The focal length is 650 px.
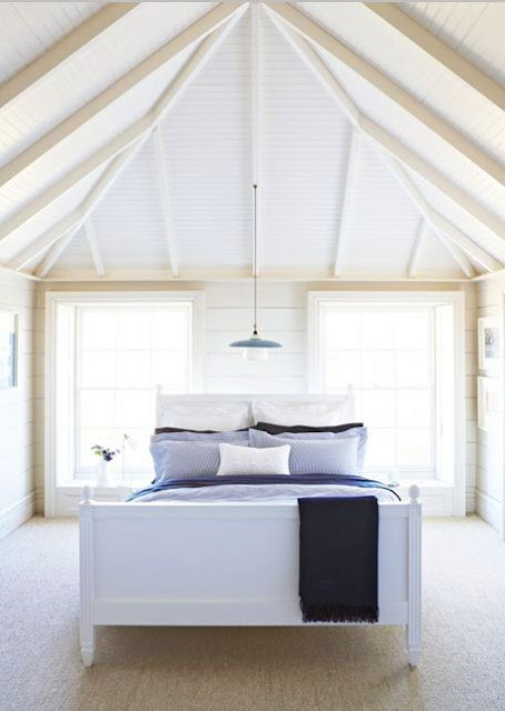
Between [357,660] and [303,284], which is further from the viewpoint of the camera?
[303,284]

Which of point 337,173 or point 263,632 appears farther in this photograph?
point 337,173

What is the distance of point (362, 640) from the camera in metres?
3.59

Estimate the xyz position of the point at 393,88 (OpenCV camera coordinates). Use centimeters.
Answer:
(86, -163, 393)

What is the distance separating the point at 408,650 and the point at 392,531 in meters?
0.60

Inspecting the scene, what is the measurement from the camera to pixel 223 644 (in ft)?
11.5

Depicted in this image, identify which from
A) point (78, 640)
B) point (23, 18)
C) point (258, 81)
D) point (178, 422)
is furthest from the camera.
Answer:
point (178, 422)

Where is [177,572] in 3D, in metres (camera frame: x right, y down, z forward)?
(-0.38, 1.11, 3.29)

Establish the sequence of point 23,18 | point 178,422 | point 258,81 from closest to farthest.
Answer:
point 23,18 → point 258,81 → point 178,422

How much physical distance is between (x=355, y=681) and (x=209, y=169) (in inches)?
151

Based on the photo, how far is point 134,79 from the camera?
388 centimetres

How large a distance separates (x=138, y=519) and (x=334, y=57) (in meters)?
2.98

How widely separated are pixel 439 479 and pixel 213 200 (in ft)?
11.6

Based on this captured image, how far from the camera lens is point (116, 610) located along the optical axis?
329 centimetres

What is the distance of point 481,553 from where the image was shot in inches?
199

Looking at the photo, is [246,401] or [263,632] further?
[246,401]

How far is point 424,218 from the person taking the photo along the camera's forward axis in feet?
18.4

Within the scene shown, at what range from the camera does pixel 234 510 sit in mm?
3287

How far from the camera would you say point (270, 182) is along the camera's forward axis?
534cm

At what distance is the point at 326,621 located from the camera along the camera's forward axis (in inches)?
126

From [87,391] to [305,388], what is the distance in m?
2.27

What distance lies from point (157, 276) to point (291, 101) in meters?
2.16

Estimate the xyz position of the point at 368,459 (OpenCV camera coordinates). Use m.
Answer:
(1.20, 1.08, 6.69)
